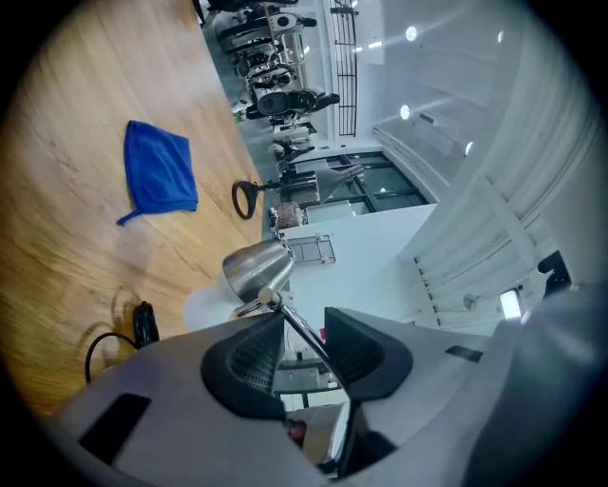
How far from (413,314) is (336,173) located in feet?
9.236

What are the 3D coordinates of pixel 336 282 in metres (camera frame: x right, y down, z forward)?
(0.591, 0.709, 2.480)

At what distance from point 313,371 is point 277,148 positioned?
612.1 centimetres

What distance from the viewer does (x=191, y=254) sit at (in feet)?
0.738

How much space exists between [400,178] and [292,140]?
4.044m

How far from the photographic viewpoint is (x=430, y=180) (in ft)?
10.386

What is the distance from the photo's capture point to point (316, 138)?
525.1 cm

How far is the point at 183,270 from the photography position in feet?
0.657

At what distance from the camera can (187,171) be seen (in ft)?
0.697

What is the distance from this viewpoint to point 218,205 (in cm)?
34.2

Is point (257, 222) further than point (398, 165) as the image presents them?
No

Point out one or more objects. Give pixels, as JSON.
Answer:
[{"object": "black cable", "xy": [145, 324]}]

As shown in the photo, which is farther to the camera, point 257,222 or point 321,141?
point 321,141

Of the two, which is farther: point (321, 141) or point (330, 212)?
point (321, 141)

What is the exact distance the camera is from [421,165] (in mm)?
3335

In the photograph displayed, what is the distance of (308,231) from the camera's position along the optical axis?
9.943 feet

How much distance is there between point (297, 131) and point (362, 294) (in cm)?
573.3

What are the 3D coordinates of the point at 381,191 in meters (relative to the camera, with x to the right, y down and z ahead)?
(2.306, -1.505, 3.839)
